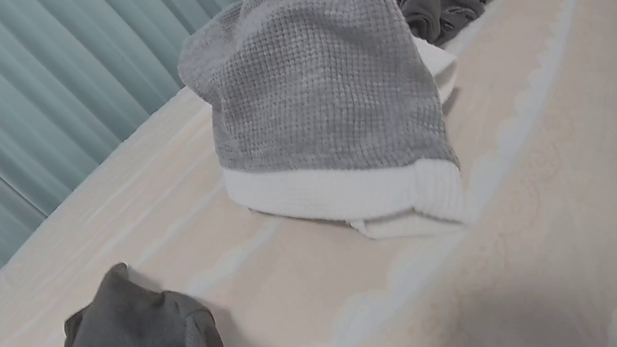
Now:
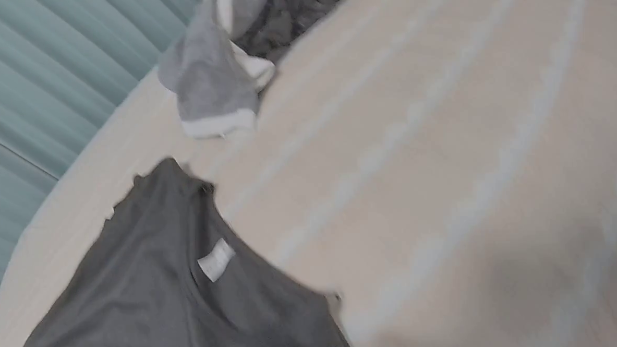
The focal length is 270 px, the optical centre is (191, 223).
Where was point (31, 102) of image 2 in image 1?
[27, 125]
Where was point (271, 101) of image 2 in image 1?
[478, 148]
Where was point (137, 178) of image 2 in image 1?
[110, 280]
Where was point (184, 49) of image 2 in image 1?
[248, 11]
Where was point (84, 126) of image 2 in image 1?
[84, 160]
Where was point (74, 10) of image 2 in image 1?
[89, 28]
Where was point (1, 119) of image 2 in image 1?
out of view
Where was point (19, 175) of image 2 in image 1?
[4, 205]
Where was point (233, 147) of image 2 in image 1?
[408, 277]
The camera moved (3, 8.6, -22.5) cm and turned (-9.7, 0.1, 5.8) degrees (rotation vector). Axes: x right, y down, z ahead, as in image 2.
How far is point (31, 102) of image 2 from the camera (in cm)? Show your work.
Match in image 1: (27, 125)
Lens distortion: too large to triangulate
Estimated depth ≈ 129.6 cm
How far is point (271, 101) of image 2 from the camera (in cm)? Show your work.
Match in image 1: (478, 148)
Lens distortion: too large to triangulate
Estimated depth ≈ 30.1 cm
